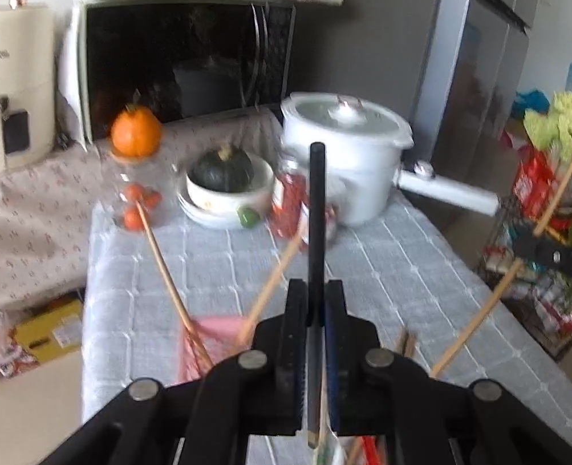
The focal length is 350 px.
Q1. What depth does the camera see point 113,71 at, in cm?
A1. ~48.3 cm

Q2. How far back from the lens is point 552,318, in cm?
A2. ~51.2 cm

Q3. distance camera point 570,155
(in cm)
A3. ~40.0 cm

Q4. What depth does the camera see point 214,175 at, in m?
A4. ~0.549 m

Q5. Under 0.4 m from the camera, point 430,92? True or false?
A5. false

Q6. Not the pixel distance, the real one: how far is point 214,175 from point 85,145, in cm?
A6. ~24.8 cm

